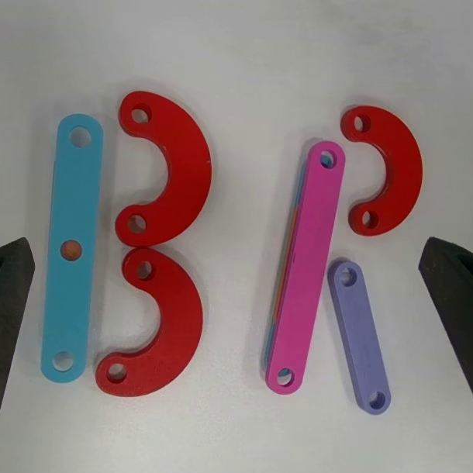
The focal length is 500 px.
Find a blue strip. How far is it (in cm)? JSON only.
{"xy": [81, 132], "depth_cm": 22.6}
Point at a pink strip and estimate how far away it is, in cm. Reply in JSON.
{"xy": [322, 177], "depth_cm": 25.4}
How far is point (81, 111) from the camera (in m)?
0.232
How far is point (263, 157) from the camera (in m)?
0.256
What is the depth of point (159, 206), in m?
0.237
